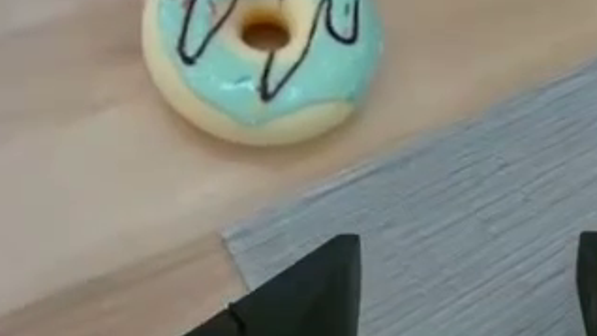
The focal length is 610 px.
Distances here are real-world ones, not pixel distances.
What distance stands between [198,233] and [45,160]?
0.187ft

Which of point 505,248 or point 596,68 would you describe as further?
point 596,68

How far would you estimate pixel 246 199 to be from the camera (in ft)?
0.726

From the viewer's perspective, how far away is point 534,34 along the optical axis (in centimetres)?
25.2

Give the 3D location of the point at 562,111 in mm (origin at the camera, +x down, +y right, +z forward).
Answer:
(-24, 110, 239)

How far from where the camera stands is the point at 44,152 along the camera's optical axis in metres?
0.225

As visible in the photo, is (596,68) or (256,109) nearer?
(256,109)

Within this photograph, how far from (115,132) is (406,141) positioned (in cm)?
10.4

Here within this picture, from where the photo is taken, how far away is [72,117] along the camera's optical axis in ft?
0.756

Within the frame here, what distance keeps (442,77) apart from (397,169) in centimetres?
4.6

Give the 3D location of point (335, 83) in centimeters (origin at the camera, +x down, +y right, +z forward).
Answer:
(-2.9, 1.3, 20.9)

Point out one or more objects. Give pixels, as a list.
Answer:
- large mint-iced ring donut (261,38)

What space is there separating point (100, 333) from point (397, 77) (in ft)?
0.451

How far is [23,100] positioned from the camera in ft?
0.761

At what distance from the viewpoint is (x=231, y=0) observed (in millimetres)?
220

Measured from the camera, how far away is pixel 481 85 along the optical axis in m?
0.242

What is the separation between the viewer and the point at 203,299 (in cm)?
20.9
